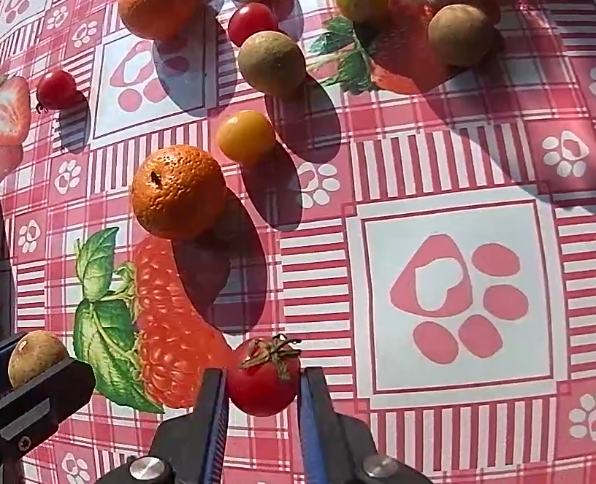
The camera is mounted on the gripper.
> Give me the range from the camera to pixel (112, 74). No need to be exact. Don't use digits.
Two hundred twelve millimetres.
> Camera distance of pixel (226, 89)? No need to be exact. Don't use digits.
One hundred eighty-eight millimetres.
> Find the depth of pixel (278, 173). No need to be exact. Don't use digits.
One hundred seventy-four millimetres.
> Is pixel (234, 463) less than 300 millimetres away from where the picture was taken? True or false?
True.
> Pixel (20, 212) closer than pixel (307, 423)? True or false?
False.
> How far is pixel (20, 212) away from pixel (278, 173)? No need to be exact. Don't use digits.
One hundred fifty-three millimetres.
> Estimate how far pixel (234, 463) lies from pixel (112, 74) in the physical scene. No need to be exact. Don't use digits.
One hundred ninety-eight millimetres.
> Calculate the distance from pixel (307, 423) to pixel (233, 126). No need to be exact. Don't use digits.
One hundred nine millimetres.
